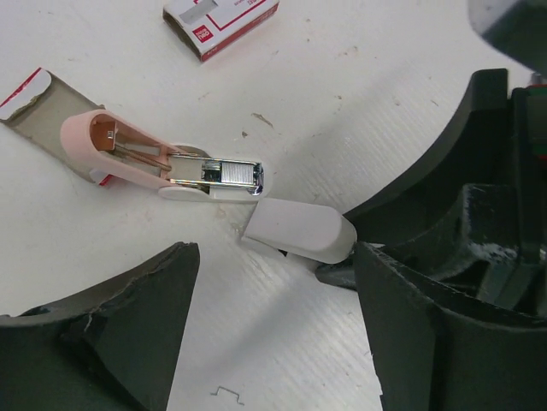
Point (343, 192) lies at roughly 21.9 centimeters from the camera.
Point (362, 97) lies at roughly 23.5 centimeters from the camera.
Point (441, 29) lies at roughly 25.7 centimeters from the camera.
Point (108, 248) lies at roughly 19.1 centimeters from the camera.
